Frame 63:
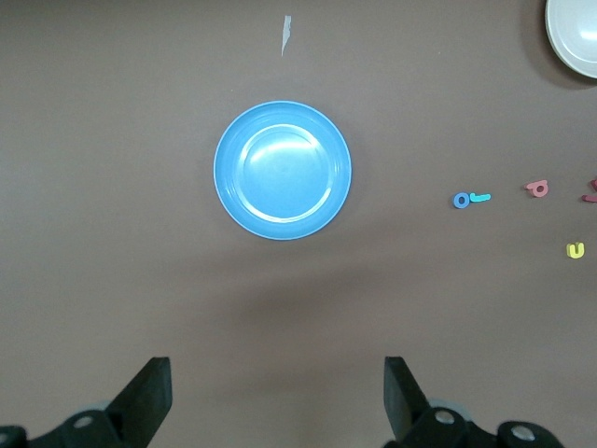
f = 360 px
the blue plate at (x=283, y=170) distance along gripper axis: 38.4 centimetres
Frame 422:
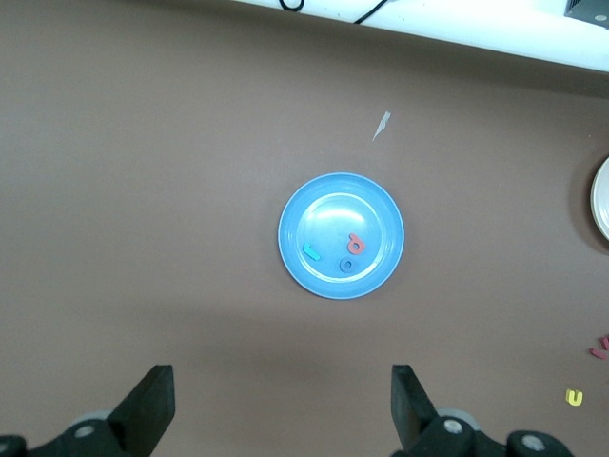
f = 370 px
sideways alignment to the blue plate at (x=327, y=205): Right by 4.2 centimetres
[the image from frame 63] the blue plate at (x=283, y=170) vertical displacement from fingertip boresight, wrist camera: Up by 11.5 centimetres
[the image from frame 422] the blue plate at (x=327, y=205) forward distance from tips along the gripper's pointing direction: 43.6 centimetres
